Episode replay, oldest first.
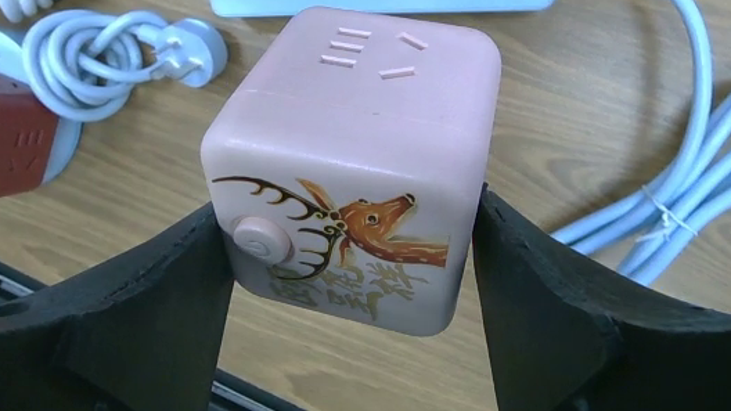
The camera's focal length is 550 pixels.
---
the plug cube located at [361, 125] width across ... 2 inches
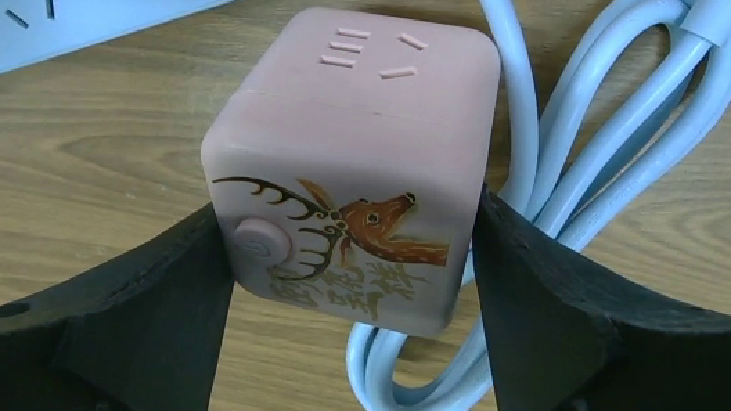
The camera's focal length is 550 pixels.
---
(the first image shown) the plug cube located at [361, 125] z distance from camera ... 4 inches
